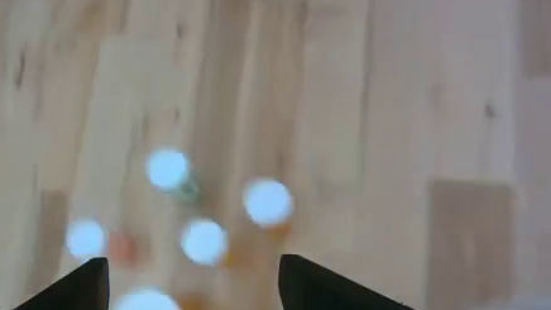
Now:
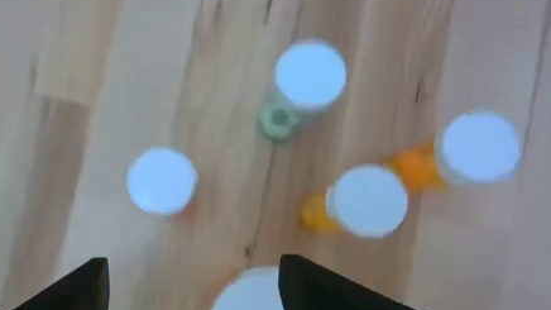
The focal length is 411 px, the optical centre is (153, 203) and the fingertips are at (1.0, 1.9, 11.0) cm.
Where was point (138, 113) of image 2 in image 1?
[99, 194]
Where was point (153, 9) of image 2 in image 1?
[105, 125]
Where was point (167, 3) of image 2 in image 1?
[113, 120]
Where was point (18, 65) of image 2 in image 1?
[26, 171]
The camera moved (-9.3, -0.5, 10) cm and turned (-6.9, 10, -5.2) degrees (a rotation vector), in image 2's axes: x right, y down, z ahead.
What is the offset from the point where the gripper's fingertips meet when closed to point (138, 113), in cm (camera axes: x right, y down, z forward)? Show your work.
Match in image 1: (99, 194)
Lens distortion: small
Without the rotation = (99, 194) rotated by (6.9, -10, 5.2) degrees = (26, 134)
Shift in x = 26 − 138 = -112 px
Pixels from centre = 26 − 153 = -127 px
Depth = (focal length × move right − pixels from centre × move ahead) ÷ shift = (411 × (-9.3) − (-127) × 10) ÷ (-112) = (-3822.3 − (-1270)) ÷ (-112) = -2552.3 ÷ (-112) = 22.8 cm
Right of the camera = (x − centre x) × depth ÷ focal length = (138 − 153) × 22.8 ÷ 411 = -0.8 cm
Down from the camera = (y − centre y) × depth ÷ focal length = (113 − 203) × 22.8 ÷ 411 = -5.0 cm
Offset = (right, down, depth) − fingertips = (-0.8, -5.0, 22.8) − (1.0, 1.9, 11.0) = (-1.8, -6.9, 11.8) cm
Is that point where the fingertips would close? no
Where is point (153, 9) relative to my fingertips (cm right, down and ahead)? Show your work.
Match in image 1: (105, 125)
Lens distortion: small
Without the rotation = (105, 125) rotated by (6.9, -10, 5.2) degrees = (37, 61)
Shift in x = 37 − 153 = -116 px
Pixels from centre = 37 − 153 = -116 px
Depth = (focal length × move right − pixels from centre × move ahead) ÷ shift = (411 × (-9.3) − (-116) × 10) ÷ (-116) = (-3822.3 − (-1160)) ÷ (-116) = -2662.3 ÷ (-116) = 23.0 cm
Right of the camera = (x − centre x) × depth ÷ focal length = (153 − 153) × 23.0 ÷ 411 = 0.0 cm
Down from the camera = (y − centre y) × depth ÷ focal length = (9 − 203) × 23.0 ÷ 411 = -10.9 cm
Offset = (right, down, depth) − fingertips = (0.0, -10.9, 23.0) − (1.0, 1.9, 11.0) = (-1.0, -12.8, 12.0) cm
Is that point where the fingertips would close? no
